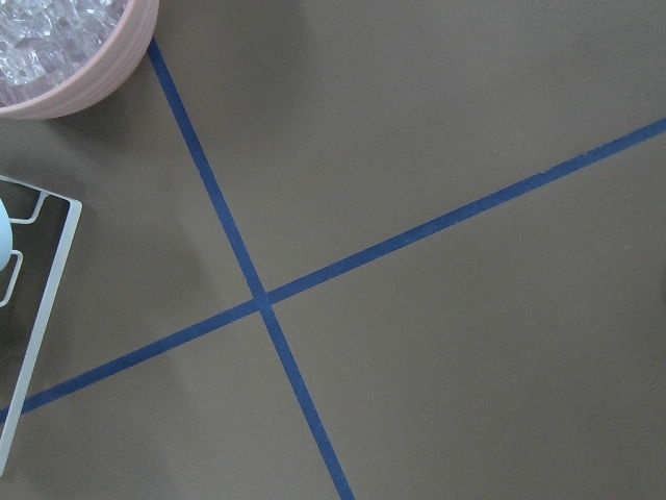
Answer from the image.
<question>camera to the spot at column 274, row 95 distance pls
A. 14.7 inches
B. 8.5 inches</question>
<answer>A.</answer>
<question>What's the z-distance of the spot at column 283, row 72 from the camera?
A. 65.5 inches
B. 31.0 inches
C. 14.7 inches
D. 138.5 inches</question>
<answer>C.</answer>
<question>Work out how far the spot at column 596, row 477 is from the camera's viewpoint.
A. 63.9 inches
B. 14.2 inches
C. 30.2 inches</question>
<answer>B.</answer>
<question>Camera-to-spot at column 267, row 241 range?
A. 9.1 inches
B. 14.6 inches</question>
<answer>B.</answer>
